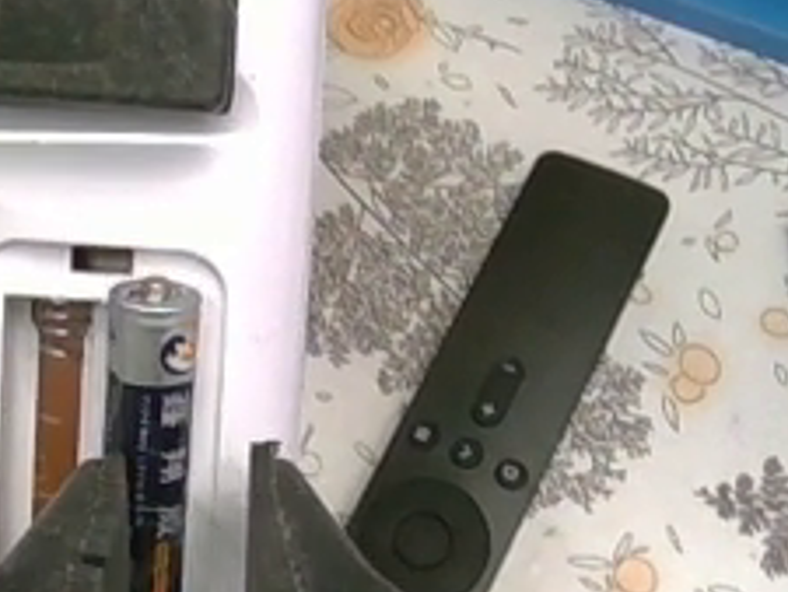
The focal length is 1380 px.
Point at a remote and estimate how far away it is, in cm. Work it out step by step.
Pixel: (446, 502)
Edges: (440, 354), (569, 418)
Apparent size = √((569 − 440)² + (418 − 354)²) = 144 px
True size ≈ 3.6 cm
Depth = focal length × true size / apparent size = 1380 × 3.6 / 144 = 34.5 cm
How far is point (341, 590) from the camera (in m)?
0.104
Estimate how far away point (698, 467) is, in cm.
34.6
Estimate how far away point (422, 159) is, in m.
0.395
